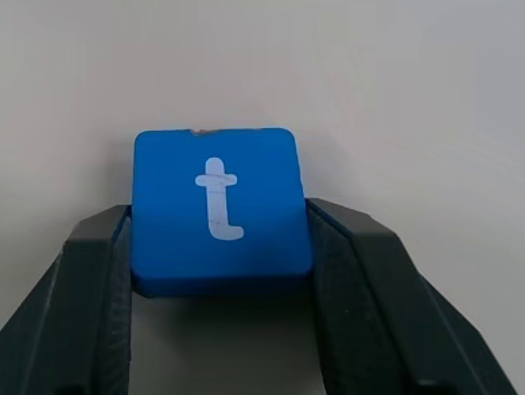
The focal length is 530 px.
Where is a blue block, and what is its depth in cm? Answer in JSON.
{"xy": [220, 224], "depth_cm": 9.3}
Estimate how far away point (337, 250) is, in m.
0.08
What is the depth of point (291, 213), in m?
0.10
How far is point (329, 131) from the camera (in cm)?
11.9
